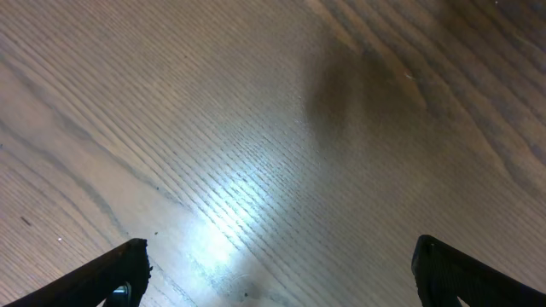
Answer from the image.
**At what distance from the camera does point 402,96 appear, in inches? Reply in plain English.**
The range from the camera to point 402,96 is 8 inches.

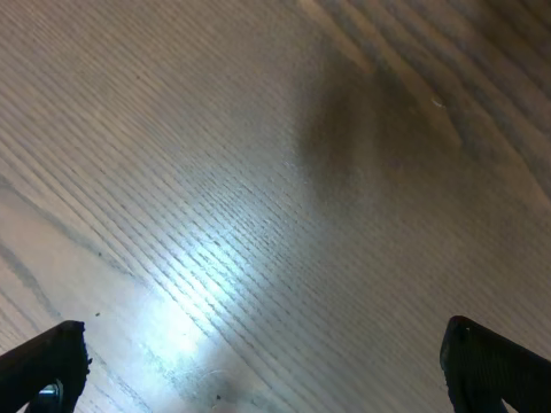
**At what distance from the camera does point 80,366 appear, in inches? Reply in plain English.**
The range from the camera to point 80,366 is 4 inches.

